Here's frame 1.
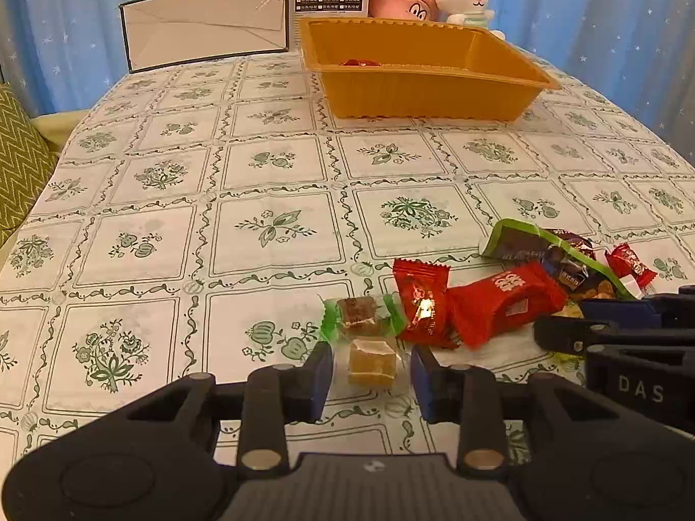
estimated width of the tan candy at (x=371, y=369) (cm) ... 2
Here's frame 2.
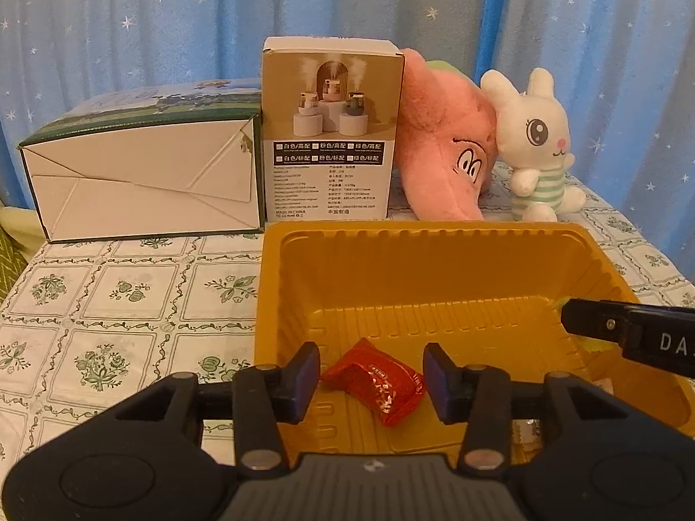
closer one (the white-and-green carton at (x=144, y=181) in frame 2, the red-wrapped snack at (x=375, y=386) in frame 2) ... red-wrapped snack
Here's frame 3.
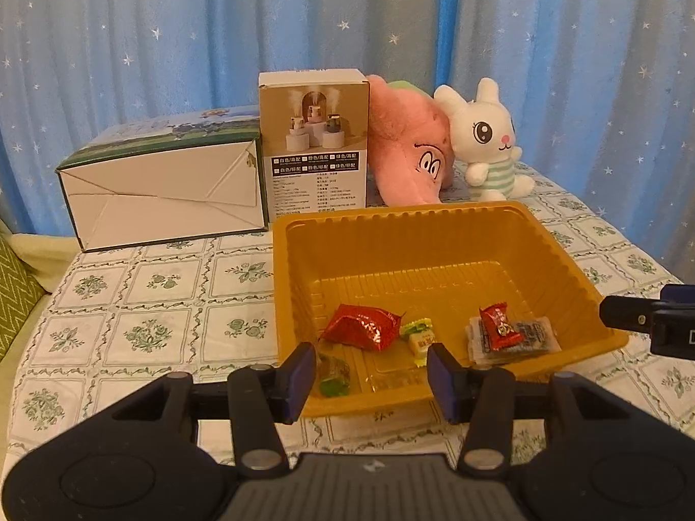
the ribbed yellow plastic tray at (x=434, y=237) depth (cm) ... 40
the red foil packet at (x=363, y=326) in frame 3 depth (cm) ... 31
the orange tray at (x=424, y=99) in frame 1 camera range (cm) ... 36
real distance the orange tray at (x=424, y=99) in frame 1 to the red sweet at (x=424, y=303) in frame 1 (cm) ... 25
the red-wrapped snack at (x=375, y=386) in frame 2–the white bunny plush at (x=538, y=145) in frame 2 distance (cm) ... 31
